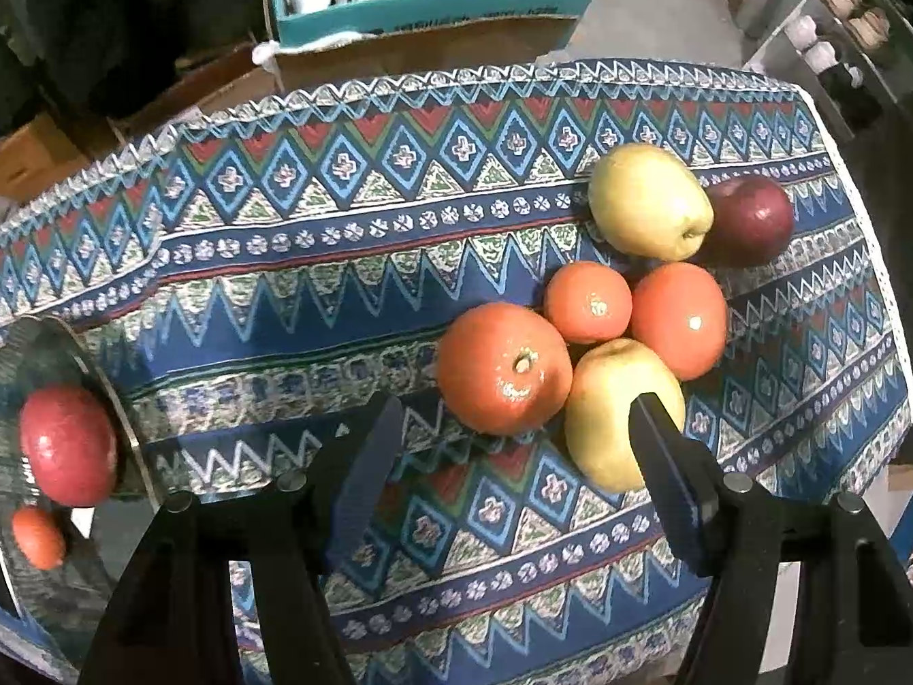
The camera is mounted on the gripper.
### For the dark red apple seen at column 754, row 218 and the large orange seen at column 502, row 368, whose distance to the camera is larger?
The dark red apple is the farther one.

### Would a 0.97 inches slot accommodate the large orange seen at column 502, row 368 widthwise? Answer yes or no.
no

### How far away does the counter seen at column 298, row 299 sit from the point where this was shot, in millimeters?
It's roughly 198 millimeters from the lens.

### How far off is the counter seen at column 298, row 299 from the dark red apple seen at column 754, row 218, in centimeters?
Around 27 centimeters.

